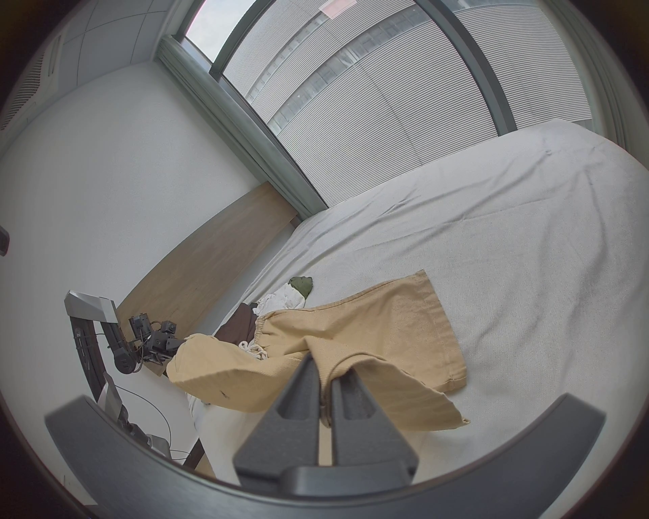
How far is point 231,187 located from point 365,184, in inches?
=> 39.4 in
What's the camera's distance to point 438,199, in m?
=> 0.490 m
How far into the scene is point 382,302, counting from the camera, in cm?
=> 33.2 cm
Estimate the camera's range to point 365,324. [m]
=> 0.327 m
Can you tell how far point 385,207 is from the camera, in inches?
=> 27.5 in
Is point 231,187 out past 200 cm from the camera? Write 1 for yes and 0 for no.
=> 0
